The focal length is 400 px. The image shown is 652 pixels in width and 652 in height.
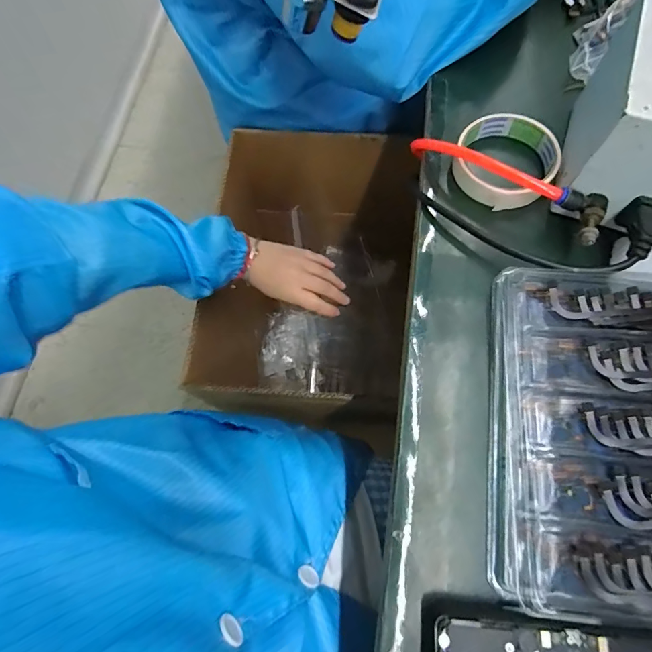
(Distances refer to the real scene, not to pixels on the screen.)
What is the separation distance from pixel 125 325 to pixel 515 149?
1.027m

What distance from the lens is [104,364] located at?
1.054 meters

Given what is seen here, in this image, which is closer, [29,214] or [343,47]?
[29,214]

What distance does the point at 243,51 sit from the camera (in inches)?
21.10

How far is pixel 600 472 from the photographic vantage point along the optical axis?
0.811ft

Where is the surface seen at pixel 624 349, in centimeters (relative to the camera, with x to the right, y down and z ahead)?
(20.0, 1.6, 26.2)

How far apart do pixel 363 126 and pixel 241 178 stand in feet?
0.884

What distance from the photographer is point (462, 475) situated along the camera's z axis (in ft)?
0.899

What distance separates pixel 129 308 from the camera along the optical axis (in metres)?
1.095

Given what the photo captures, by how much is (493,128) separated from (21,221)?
384mm

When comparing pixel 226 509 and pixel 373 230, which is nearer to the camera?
pixel 226 509

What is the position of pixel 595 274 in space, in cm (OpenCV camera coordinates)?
(19.6, -3.7, 28.4)

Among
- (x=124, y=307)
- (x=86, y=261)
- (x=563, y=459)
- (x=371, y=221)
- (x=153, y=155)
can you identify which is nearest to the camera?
(x=563, y=459)

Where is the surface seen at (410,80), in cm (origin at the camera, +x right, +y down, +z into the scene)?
(8.5, -24.5, 39.8)

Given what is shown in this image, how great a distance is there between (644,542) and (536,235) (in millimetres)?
232

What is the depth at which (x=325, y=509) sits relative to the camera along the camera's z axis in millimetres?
391

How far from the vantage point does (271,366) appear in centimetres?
88.9

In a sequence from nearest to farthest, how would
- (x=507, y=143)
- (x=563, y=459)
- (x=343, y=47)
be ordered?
(x=563, y=459), (x=507, y=143), (x=343, y=47)

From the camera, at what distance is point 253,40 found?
1.698 feet

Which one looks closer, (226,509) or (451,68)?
(226,509)

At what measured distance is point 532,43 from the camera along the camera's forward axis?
424 millimetres

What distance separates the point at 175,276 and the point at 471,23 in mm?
376

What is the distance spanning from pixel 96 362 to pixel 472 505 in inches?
41.02
